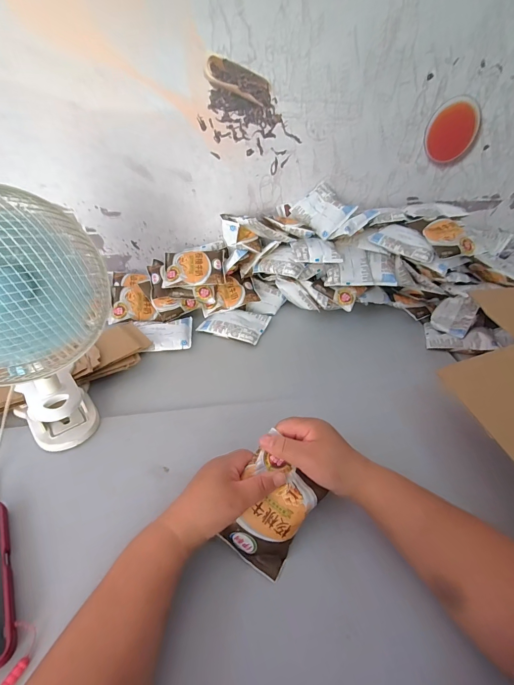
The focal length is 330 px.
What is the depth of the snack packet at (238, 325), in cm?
70.3
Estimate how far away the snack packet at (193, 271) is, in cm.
70.6
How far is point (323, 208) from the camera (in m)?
0.713
